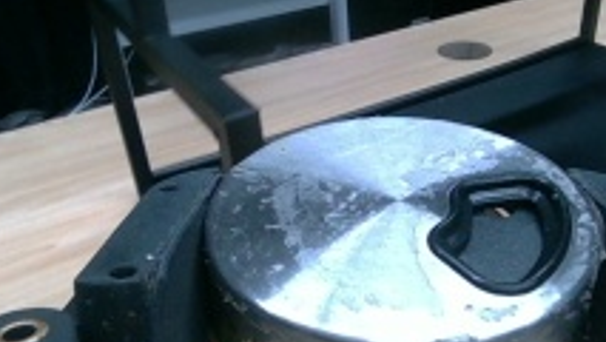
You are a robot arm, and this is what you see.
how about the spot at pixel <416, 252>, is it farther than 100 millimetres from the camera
no
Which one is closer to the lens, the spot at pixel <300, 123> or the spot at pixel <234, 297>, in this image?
spot at pixel <234, 297>
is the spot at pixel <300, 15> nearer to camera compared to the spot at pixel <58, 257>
no
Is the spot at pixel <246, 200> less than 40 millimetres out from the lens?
no
